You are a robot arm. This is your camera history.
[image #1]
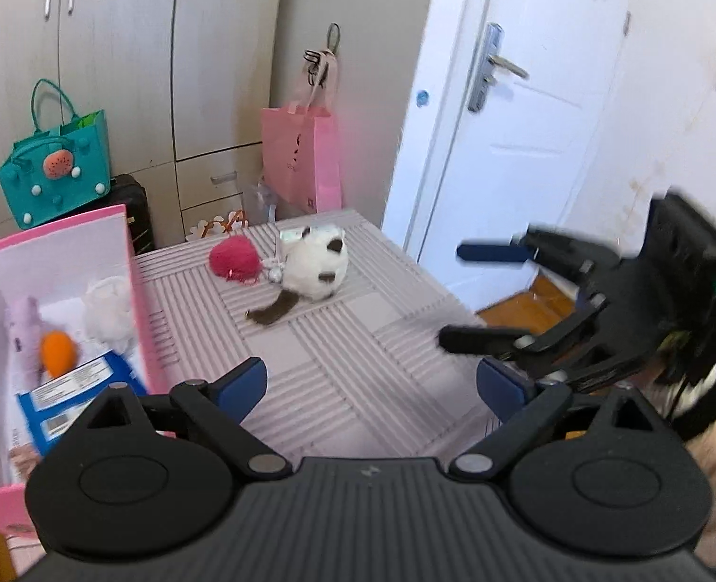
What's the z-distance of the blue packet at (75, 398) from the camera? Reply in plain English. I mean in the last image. Estimated at 0.228 m.
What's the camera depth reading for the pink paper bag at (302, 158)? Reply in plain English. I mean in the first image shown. I'd estimate 0.859 m.
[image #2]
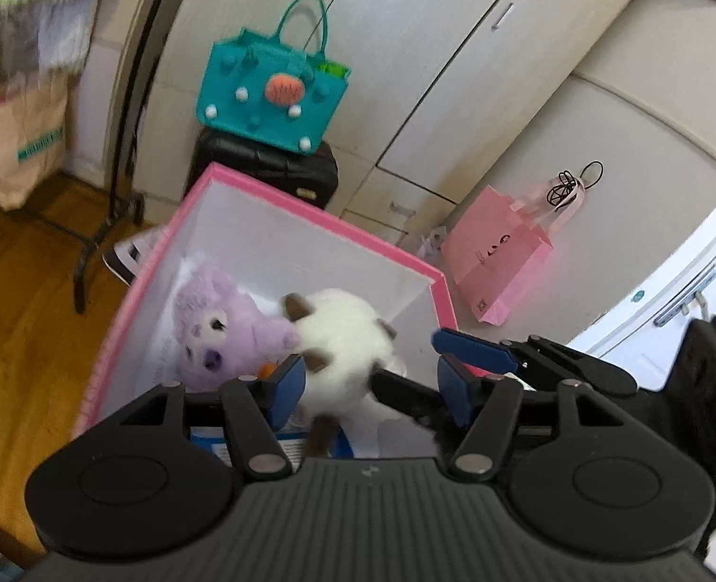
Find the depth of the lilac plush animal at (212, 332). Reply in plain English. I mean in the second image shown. Depth: 0.206 m.
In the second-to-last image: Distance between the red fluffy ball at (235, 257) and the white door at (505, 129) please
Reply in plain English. roughly 0.764 m
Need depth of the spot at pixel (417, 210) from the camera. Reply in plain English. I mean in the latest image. The spot at pixel (417, 210) sits about 1.177 m away.
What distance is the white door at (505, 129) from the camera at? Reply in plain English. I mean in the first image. That's 0.797 m.
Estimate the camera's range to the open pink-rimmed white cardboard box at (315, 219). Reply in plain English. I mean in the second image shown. About 0.251 m from the camera.
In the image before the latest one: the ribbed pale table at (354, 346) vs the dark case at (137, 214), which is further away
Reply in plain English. The dark case, it's more distant.
